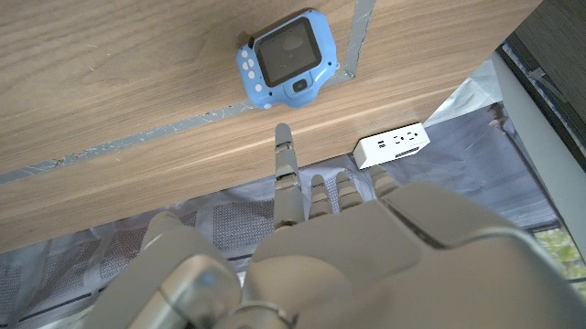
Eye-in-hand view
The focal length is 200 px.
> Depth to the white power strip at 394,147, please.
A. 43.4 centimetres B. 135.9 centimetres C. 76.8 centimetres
A.
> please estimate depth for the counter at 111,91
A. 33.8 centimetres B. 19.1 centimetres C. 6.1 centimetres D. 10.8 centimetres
B.
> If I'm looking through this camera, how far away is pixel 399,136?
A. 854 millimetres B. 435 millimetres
B.
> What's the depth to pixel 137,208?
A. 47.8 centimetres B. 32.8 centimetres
A.
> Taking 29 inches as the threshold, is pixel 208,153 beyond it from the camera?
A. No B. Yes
A.
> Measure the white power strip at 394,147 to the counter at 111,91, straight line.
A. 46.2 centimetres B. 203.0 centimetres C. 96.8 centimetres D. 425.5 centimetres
A.
